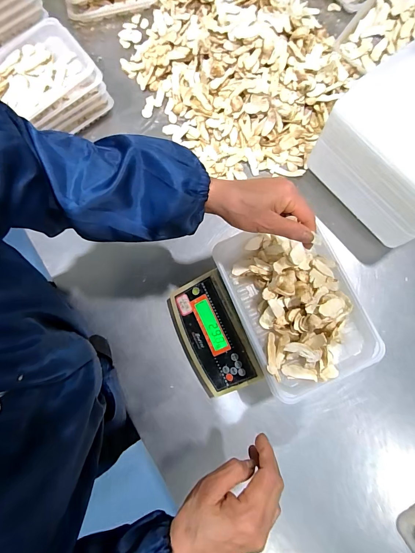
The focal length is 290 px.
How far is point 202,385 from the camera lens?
1.687ft

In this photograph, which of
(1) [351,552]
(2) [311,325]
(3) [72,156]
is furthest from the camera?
(1) [351,552]

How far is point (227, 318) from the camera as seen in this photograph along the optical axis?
1.540ft

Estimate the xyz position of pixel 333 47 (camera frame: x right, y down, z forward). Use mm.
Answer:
(263, -480, 613)

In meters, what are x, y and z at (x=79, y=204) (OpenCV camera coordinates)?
(-0.128, -0.072, 0.292)

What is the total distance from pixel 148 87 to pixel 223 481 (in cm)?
71.7

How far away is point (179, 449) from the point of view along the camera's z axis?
493 millimetres

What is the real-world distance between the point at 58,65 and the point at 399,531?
38.76 inches

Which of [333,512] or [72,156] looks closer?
[72,156]

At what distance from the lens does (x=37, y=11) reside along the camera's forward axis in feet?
1.772

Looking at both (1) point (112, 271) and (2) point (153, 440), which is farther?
(1) point (112, 271)

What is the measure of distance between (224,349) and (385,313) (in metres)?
0.307

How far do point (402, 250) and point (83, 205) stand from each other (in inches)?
21.86

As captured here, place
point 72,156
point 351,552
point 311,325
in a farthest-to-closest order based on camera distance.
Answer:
point 351,552 > point 311,325 > point 72,156

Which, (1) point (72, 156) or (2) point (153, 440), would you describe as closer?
(1) point (72, 156)

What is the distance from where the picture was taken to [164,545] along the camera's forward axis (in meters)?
0.263

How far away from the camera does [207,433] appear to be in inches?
19.59

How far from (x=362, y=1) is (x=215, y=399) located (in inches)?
34.28

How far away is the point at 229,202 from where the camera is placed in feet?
1.011

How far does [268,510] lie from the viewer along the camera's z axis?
265 millimetres

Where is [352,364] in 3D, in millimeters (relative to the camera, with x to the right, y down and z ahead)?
(201, 122, 405)

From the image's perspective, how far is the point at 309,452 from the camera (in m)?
0.490

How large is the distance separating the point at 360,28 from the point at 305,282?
0.593 metres
